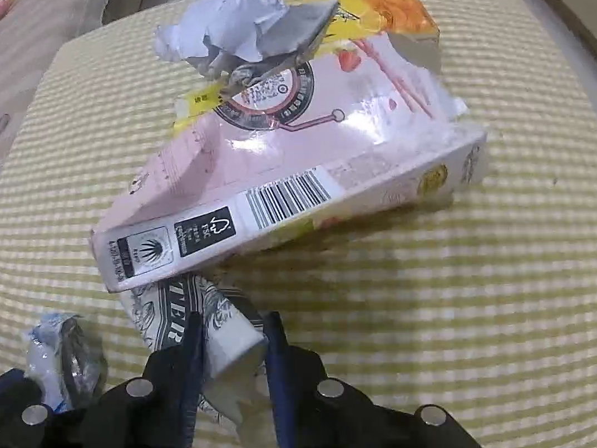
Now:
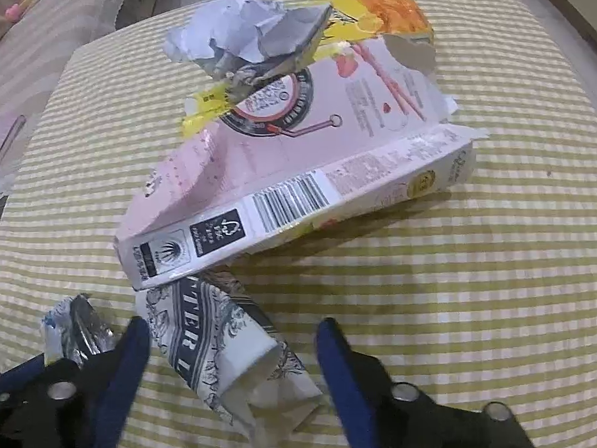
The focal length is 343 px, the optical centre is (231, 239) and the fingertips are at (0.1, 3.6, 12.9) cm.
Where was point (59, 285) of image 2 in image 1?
[45, 297]
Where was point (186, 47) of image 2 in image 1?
[177, 45]
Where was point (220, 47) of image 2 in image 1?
[215, 45]
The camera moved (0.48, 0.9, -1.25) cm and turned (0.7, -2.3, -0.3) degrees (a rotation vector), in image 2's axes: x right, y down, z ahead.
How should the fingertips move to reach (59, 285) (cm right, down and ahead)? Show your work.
Same point in image 1: (45, 297)
Lens distortion: too large to triangulate
Depth by eye ~ 23.5 cm
Right of the camera ~ -13.1 cm
Down from the camera ~ 3.5 cm
From the fingertips = (right, down, depth) - fingertips = (-13.1, 3.5, 23.5) - (0.1, 3.6, 12.9) = (-13.2, -0.1, 10.6) cm
Between the fingers? no
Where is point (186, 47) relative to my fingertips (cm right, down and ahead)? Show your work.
Same point in image 1: (177, 45)
Lens distortion: too large to triangulate
Depth by eye ~ 17.2 cm
Right of the camera ~ -2.6 cm
Down from the camera ~ -10.9 cm
From the fingertips = (right, down, depth) - fingertips = (-2.6, -10.9, 17.2) - (0.1, 3.6, 12.9) = (-2.7, -14.5, 4.3) cm
Between the fingers? no
